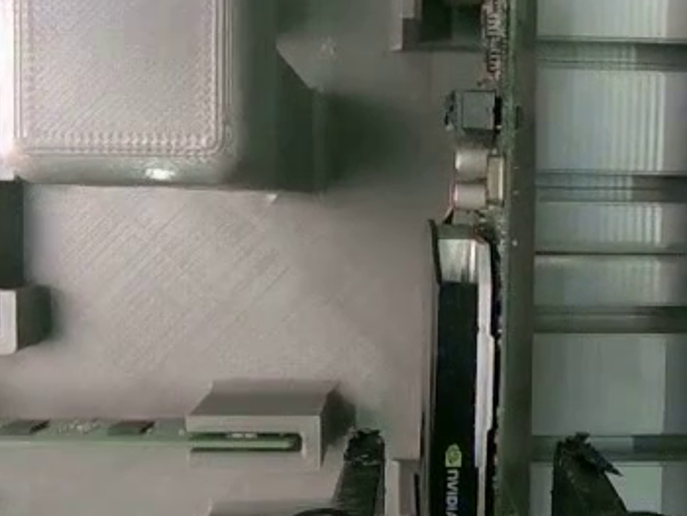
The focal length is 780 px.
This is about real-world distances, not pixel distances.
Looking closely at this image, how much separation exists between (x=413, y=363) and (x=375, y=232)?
1.59 inches

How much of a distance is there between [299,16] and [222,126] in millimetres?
148

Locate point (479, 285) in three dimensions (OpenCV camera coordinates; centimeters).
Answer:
(2.7, 0.5, 15.0)

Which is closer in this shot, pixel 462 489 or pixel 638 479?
pixel 462 489

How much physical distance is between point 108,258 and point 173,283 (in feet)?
0.066

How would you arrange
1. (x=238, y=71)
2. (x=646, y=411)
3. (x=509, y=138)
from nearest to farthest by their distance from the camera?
(x=238, y=71)
(x=509, y=138)
(x=646, y=411)

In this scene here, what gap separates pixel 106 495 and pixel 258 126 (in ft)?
0.595

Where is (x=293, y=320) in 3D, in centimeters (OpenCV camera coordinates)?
(-1.4, 1.8, 23.2)

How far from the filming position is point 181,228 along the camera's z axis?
0.232 m

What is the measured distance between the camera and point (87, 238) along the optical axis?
0.770ft

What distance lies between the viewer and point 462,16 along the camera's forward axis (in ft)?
0.667

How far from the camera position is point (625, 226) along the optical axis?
22.6 centimetres

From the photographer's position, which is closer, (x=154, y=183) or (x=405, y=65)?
(x=154, y=183)

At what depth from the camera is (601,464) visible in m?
0.135

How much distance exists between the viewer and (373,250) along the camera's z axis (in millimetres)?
228

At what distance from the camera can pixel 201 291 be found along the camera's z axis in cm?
23.3

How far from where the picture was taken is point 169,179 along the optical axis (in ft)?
0.293

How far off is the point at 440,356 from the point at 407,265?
3.07 inches

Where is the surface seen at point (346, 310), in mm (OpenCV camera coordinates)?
(1, 15, 230)

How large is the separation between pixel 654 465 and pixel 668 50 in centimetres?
12.7

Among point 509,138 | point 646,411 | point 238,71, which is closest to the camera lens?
point 238,71

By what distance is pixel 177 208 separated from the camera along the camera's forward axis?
232 millimetres
